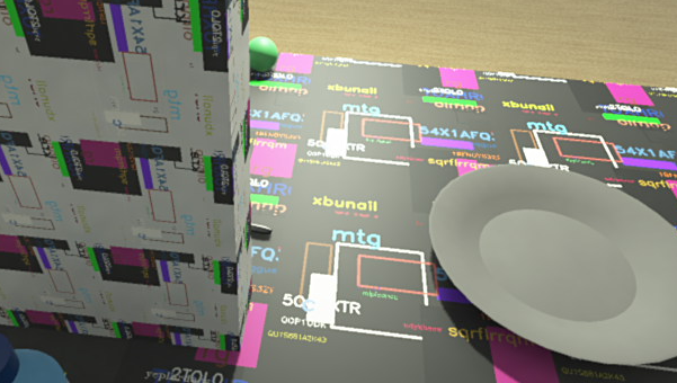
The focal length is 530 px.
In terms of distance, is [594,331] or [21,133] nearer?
[21,133]

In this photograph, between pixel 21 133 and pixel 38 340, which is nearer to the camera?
pixel 21 133

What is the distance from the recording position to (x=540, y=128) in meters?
0.662

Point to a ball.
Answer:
(261,54)

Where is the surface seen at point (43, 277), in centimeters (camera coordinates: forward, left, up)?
(33.6, 20.0, -5.8)

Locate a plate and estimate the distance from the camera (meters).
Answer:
(572,264), 0.488 meters

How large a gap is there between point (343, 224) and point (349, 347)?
13.4 centimetres

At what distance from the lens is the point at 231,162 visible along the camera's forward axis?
0.268 meters

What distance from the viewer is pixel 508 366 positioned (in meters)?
0.404

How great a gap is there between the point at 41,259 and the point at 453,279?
0.308 meters

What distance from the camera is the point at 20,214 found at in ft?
0.977

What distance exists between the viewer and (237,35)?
0.248 m

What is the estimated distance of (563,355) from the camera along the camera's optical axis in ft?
1.370

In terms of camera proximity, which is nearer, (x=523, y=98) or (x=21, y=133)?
(x=21, y=133)

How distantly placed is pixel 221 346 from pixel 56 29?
246mm

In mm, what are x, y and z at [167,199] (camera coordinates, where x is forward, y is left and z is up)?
(286, 96, -5)

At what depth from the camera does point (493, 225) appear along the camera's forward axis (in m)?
0.516

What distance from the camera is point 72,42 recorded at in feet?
0.744

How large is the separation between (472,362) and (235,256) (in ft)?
0.676
